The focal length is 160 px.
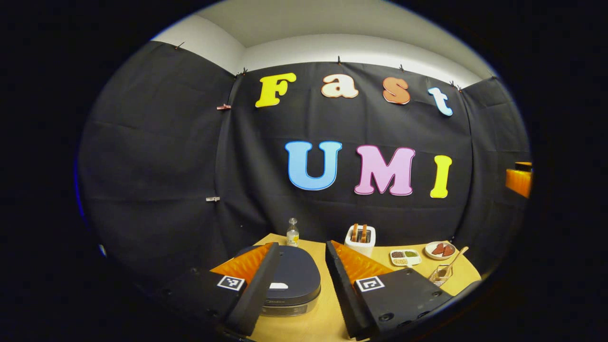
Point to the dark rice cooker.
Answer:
[291,278]

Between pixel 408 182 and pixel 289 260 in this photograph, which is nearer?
pixel 289 260

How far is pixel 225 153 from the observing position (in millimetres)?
988

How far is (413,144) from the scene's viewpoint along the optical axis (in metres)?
0.75

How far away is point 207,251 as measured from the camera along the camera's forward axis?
2.498 feet

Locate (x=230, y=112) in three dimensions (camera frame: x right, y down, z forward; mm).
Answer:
(-611, -556, 1019)

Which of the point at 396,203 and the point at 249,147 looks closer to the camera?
the point at 396,203

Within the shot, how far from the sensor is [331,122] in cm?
86.8

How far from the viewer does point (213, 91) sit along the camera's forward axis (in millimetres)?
839

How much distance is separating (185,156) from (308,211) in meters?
0.85

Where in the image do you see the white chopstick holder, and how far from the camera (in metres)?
(360, 240), 0.555 metres

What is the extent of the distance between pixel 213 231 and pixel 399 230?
4.039 ft

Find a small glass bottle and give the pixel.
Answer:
(292, 233)

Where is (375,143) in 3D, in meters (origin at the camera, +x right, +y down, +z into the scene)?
(0.389, -0.202, 0.811)

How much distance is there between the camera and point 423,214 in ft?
2.40

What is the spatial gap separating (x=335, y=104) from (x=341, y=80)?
23.5cm

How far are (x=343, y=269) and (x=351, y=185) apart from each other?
79.6cm

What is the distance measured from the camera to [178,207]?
2.072 ft

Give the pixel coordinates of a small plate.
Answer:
(439, 248)

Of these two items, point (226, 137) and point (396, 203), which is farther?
point (226, 137)

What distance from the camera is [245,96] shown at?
39.27 inches
